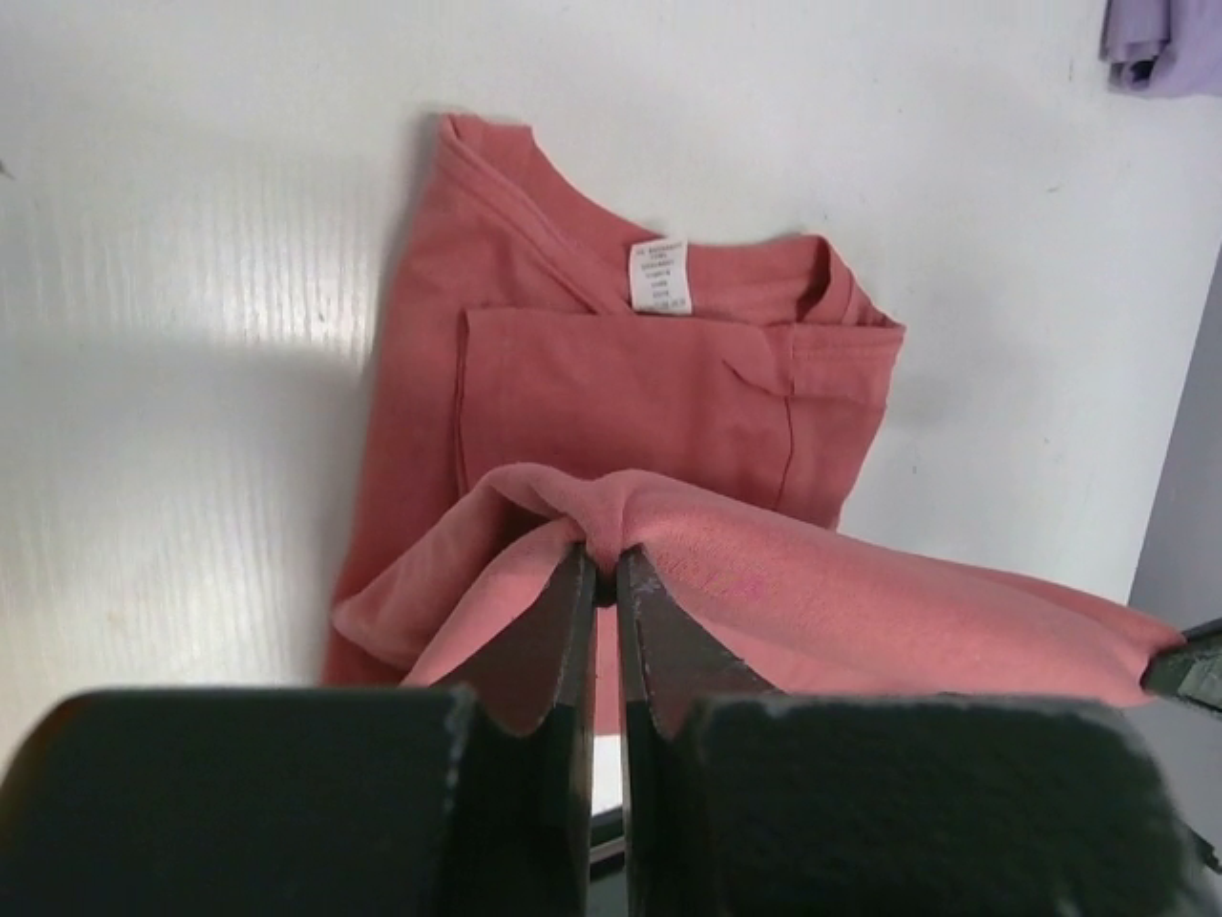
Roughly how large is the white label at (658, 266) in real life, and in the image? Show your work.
Physical span ≈ 2.9 cm
Endpoints: (656, 241), (662, 312)
Span in the image = √((662 − 656)² + (312 − 241)²) = 71 px
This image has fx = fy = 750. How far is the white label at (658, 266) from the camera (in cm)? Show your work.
Depth = focal length × physical span ÷ span in the image = 750 × 2.9 ÷ 71 = 30.6 cm
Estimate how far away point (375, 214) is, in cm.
24.9
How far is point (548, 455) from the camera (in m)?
0.30
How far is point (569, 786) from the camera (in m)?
0.07
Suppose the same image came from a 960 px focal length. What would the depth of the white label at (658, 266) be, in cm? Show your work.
Depth = focal length × physical span ÷ span in the image = 960 × 2.9 ÷ 71 = 39.2 cm
